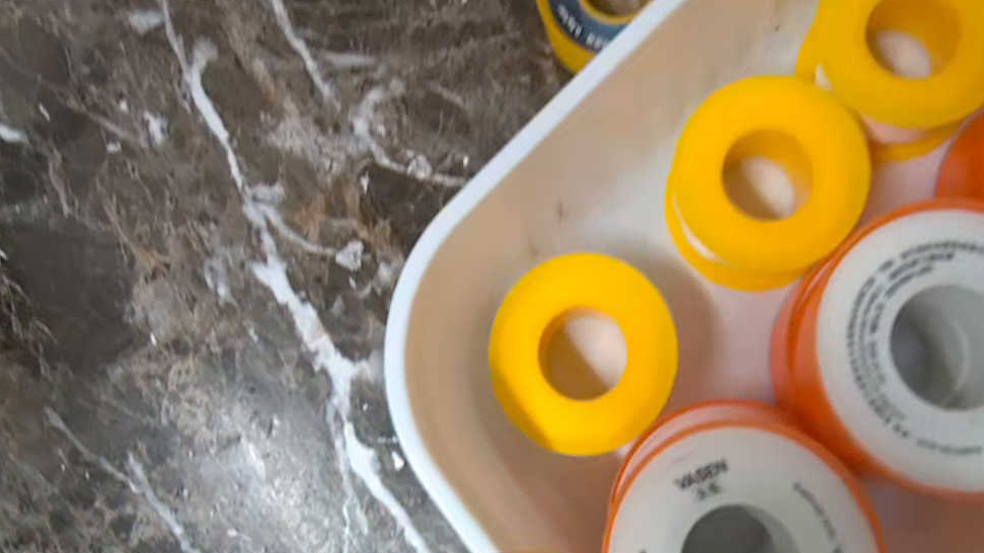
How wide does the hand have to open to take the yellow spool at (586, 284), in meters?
0.057
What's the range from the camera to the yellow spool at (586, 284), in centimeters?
20.8
